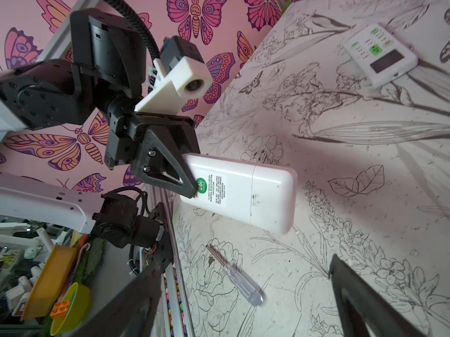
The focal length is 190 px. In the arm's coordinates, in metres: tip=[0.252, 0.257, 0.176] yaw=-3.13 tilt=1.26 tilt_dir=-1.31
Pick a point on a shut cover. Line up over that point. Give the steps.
Shut cover: pixel (273, 198)
Where the gripper would land: (343, 304)
Gap right in the picture ≈ 0.000 m
Gap up in the picture ≈ 0.058 m
Picture right, in the arm's axes = (cos(yaw), sin(yaw)) = (cos(-3.13), sin(-3.13)) = (-1.000, -0.012)
Picture up, in the arm's axes = (-sin(yaw), cos(yaw)) = (0.012, -1.000)
Move = gap right × picture right + gap up × picture up = 0.000 × (-1.000, -0.012) + 0.058 × (0.012, -1.000) = (0.001, -0.058) m
New position = tip + move = (0.252, 0.257) + (0.001, -0.058) = (0.253, 0.199) m
Length of the move = √(0.001² + (-0.058)²) = 0.058 m
Lined up before moving (within 0.02 m)? 0.058 ≥ 0.02, so no
